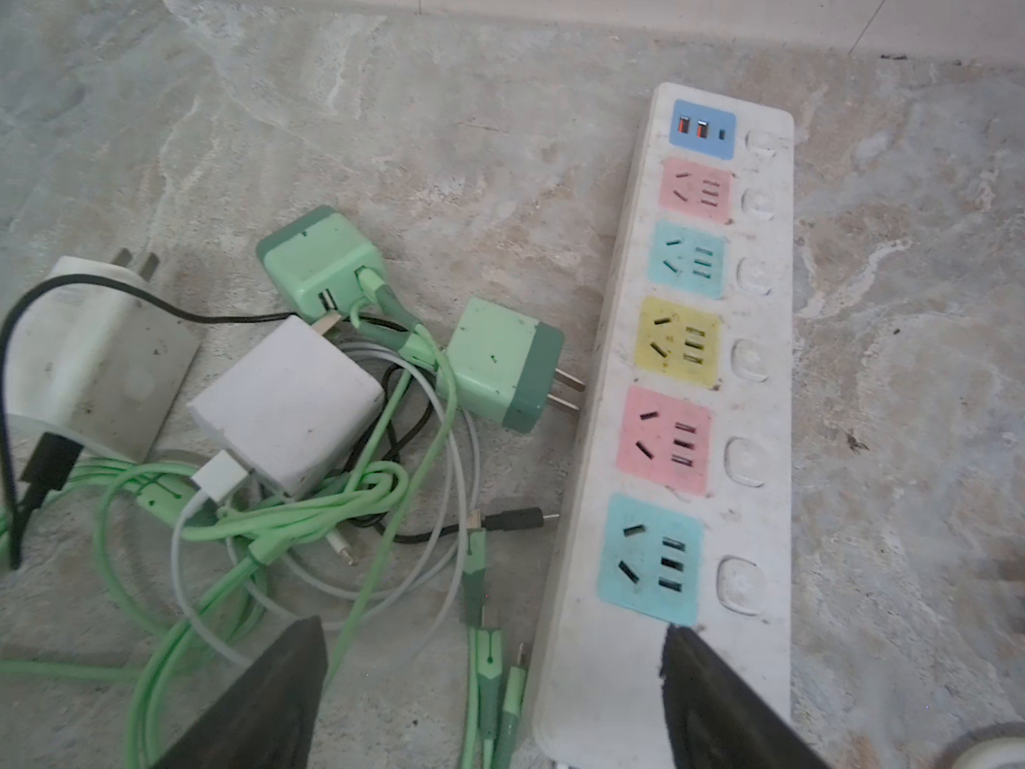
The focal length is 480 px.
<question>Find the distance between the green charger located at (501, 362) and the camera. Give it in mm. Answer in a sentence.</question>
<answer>The camera depth at the green charger located at (501, 362) is 194 millimetres.</answer>
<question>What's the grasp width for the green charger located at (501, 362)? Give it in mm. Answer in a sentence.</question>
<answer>Edge to edge, the green charger located at (501, 362) spans 45 millimetres.</answer>
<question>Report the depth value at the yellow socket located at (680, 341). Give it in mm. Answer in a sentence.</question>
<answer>From the lens, the yellow socket located at (680, 341) is about 202 millimetres away.</answer>
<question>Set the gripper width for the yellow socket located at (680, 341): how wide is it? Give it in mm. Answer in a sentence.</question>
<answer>From the image, the width of the yellow socket located at (680, 341) is estimated at 35 millimetres.</answer>
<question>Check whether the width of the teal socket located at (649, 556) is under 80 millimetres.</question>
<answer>Yes.</answer>
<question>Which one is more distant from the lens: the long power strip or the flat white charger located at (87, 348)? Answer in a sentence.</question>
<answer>Measured from the camera, the farther of the long power strip and the flat white charger located at (87, 348) is the long power strip.</answer>
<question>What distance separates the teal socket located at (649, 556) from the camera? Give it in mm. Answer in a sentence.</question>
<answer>In this image, the depth of the teal socket located at (649, 556) is roughly 166 millimetres.</answer>
